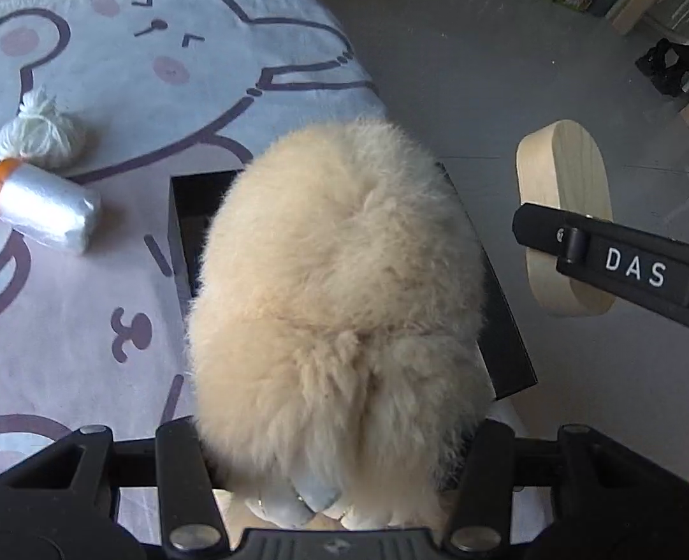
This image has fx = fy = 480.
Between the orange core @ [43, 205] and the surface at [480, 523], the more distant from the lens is the orange core @ [43, 205].
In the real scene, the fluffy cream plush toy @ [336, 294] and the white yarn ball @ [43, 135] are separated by 293 millimeters, point to point.
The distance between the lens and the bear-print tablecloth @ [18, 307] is 253 millimeters.
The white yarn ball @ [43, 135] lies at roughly 271 millimeters from the camera.
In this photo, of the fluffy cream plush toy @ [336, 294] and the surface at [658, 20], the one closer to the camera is the fluffy cream plush toy @ [336, 294].
